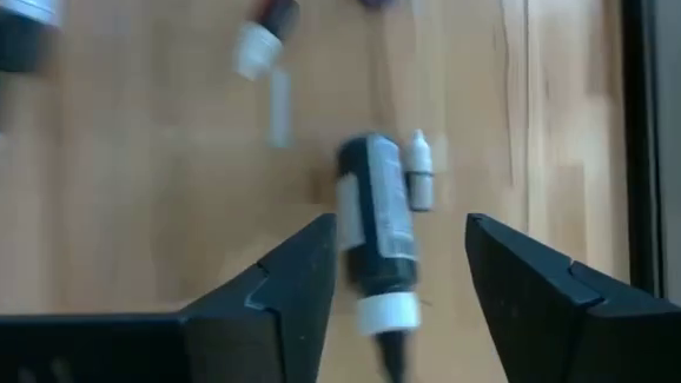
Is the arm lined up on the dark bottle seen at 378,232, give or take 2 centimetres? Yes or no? No
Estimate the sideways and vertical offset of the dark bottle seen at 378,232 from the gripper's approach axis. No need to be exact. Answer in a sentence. It's 1 centimetre left and 3 centimetres down in the gripper's frame.
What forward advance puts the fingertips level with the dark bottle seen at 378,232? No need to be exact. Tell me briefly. 6 centimetres more.
